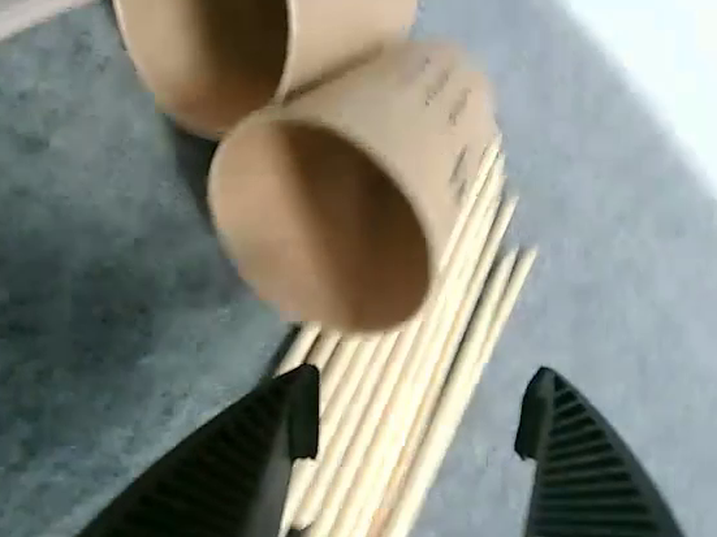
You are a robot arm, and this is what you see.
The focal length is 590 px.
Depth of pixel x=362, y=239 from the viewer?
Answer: It's 20.9 cm away.
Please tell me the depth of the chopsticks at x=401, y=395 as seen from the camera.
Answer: About 21.4 cm from the camera.
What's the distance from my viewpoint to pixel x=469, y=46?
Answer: 32.2 cm from the camera.
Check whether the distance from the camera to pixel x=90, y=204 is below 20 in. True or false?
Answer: true
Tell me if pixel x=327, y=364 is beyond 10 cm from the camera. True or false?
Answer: true
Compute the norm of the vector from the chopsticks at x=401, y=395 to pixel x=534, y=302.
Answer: Best guess: 10.6 cm.
